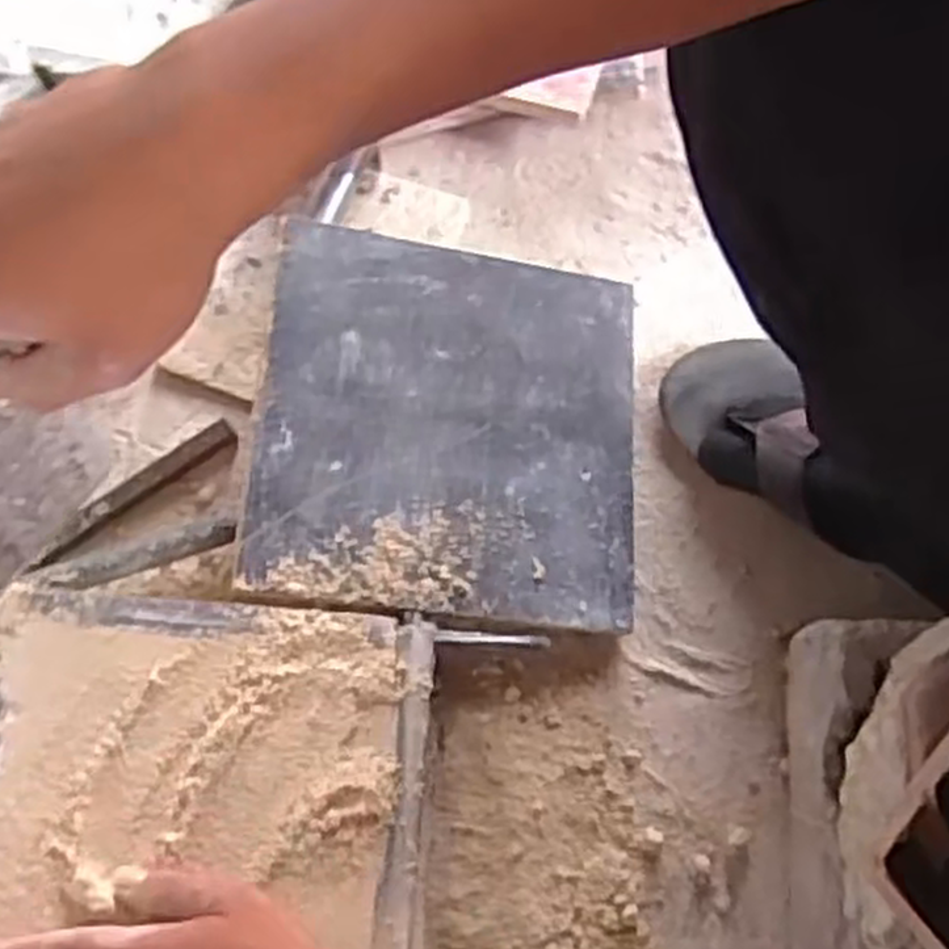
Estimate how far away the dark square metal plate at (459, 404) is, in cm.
67.9
